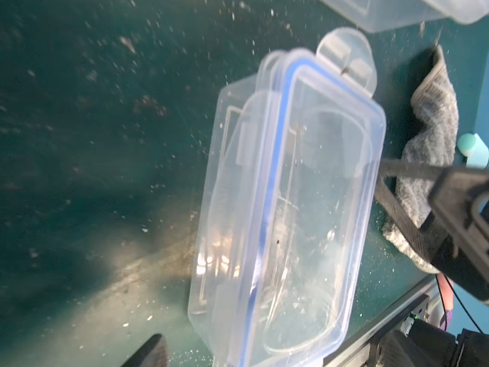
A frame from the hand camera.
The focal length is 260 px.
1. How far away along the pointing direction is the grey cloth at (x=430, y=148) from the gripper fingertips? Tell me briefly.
20.2 cm in the pointing direction.
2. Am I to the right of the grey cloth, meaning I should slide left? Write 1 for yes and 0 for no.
0
